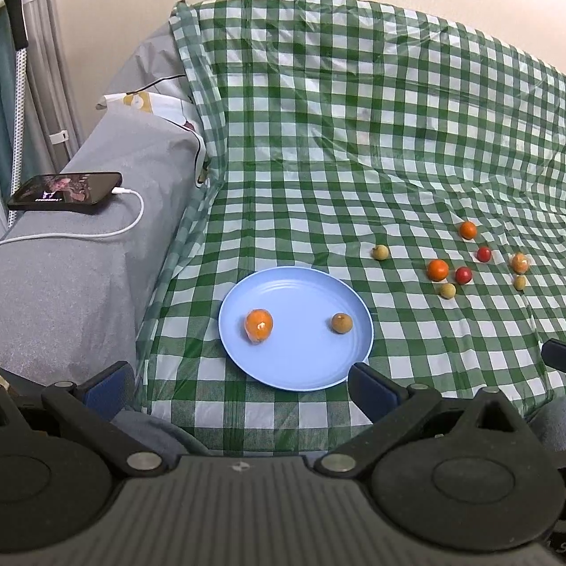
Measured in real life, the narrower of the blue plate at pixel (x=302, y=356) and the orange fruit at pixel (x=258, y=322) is the orange fruit.
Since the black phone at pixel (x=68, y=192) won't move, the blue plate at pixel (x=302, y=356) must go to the left in the image to meet it.
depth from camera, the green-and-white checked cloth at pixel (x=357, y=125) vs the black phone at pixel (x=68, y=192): farther
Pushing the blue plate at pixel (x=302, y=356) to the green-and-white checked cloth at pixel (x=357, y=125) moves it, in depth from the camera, farther
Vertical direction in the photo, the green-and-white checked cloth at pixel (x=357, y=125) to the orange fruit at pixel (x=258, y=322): down.
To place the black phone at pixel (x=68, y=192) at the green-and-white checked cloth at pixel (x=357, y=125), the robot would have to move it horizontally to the right in the image.
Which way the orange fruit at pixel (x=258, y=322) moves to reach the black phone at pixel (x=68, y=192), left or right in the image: left.
